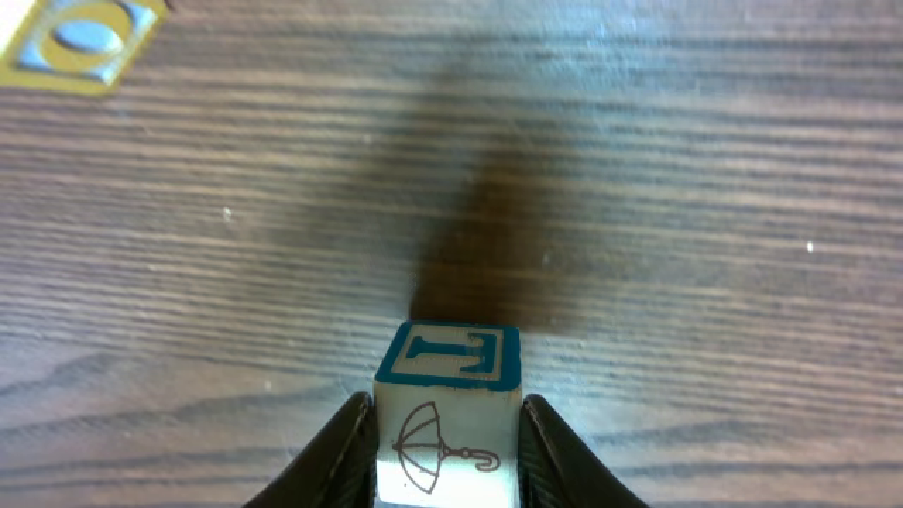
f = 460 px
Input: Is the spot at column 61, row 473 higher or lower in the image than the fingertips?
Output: The spot at column 61, row 473 is lower in the image.
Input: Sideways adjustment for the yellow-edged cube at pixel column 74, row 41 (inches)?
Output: It's 3.1in to the left.
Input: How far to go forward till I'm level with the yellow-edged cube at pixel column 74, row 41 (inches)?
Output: 1.3in more.
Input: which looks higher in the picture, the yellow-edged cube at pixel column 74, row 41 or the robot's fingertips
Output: The yellow-edged cube at pixel column 74, row 41 is higher in the picture.
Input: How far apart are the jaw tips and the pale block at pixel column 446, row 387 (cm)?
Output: 1.5cm.
